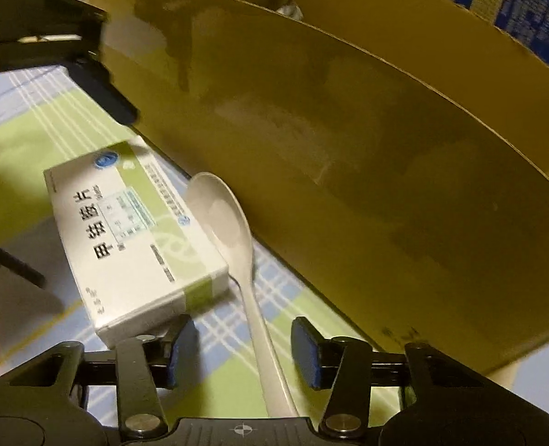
the spot at (30,133) observed depth (centimetres) ... 23.0
the spot at (201,238) z distance from camera (centimetres) ... 16.8
the spot at (115,6)–the spot at (30,133) distance (centimetres) ... 14.3
nearer of the spot at (289,398) and the spot at (455,273) ... spot at (455,273)
the spot at (310,62) observed depth (centimetres) ... 10.7
3D distance between the spot at (310,62) and the spot at (289,398) (centimetres) ... 14.1
